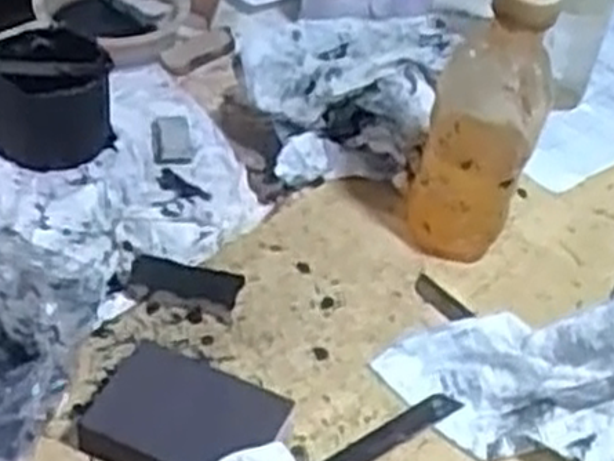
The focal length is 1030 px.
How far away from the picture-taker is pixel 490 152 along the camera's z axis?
2.110 feet

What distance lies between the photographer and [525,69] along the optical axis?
0.621 meters

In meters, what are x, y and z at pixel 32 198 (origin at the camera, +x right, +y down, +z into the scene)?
(-0.195, -0.023, 0.735)

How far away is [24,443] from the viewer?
1.820ft

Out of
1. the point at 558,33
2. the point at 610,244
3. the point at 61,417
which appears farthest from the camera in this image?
the point at 558,33

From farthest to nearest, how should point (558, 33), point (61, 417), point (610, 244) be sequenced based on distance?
point (558, 33)
point (610, 244)
point (61, 417)

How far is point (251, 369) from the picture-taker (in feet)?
2.068

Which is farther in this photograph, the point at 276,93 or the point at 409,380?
the point at 276,93

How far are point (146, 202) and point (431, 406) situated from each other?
254mm

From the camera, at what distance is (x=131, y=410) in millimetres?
573

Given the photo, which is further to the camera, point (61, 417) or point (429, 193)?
point (429, 193)

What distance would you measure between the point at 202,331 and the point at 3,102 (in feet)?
0.806

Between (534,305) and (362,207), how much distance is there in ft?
0.462

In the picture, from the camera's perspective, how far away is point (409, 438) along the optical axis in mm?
603

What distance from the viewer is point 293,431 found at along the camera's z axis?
594 mm

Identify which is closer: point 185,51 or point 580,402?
point 580,402

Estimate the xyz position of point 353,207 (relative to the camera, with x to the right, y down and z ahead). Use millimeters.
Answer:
(34, -17, 745)

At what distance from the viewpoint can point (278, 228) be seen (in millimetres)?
728

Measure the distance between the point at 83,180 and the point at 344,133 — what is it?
196 millimetres

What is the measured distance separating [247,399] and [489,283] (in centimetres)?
21.5

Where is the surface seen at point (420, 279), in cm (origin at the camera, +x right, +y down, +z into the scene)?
(7.7, 3.3, 69.8)

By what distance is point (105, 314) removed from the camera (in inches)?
25.57

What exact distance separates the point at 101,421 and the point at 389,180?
0.984ft
